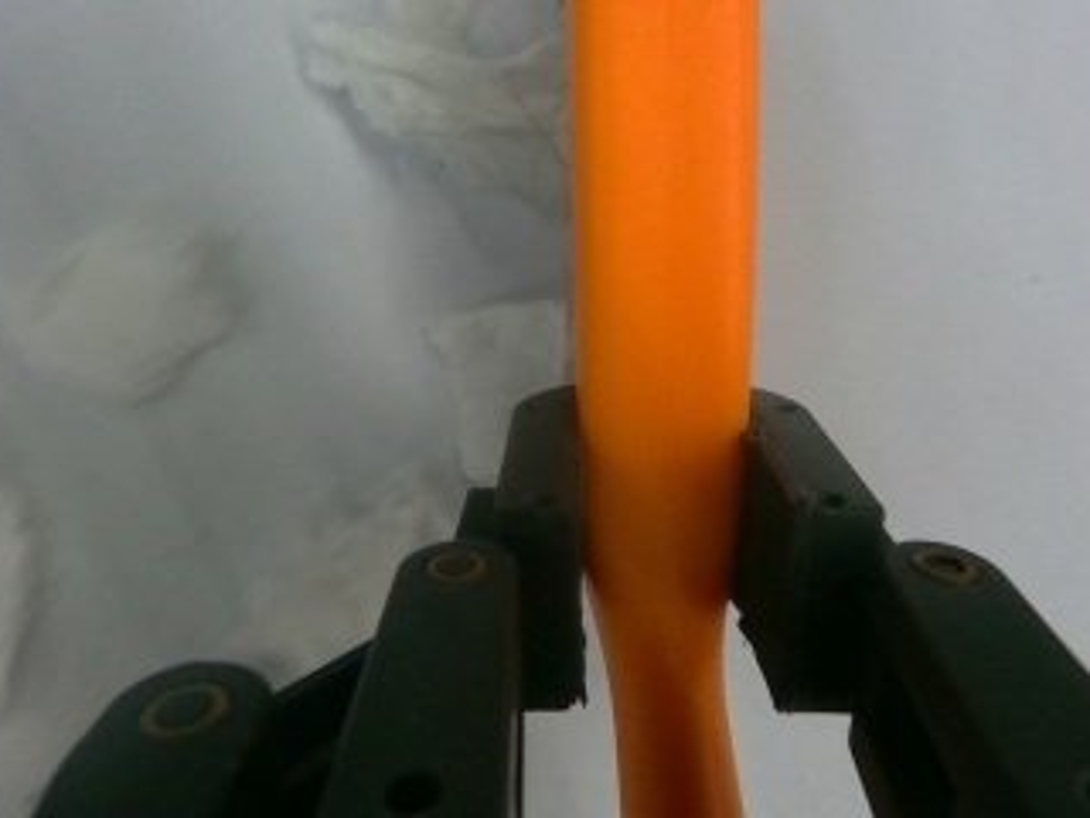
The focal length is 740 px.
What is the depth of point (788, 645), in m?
0.077
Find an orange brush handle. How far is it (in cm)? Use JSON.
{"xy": [665, 52], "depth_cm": 8.0}
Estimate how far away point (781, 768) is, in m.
0.172
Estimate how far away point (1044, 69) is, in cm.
18.2
